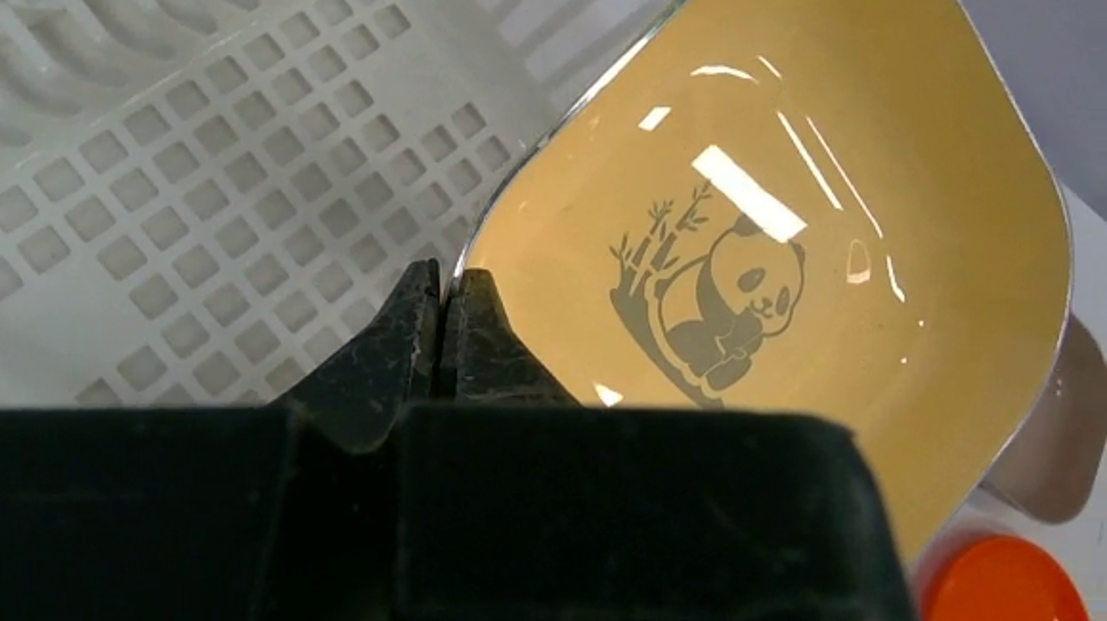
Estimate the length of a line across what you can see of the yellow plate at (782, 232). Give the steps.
Real size ~ 13.2 cm
Edges: (621, 62), (1020, 424)
Size in the image = sqrt((1020 - 621)**2 + (424 - 62)**2) = 539 px
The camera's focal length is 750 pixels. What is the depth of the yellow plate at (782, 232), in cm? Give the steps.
Depth = focal length * real size / size in the image = 750 * 13.2 / 539 = 18.4 cm
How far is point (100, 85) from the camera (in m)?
0.34
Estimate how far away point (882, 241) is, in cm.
20.8
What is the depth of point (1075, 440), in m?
0.50
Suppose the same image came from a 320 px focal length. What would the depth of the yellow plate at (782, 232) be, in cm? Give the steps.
Depth = focal length * real size / size in the image = 320 * 13.2 / 539 = 7.8 cm
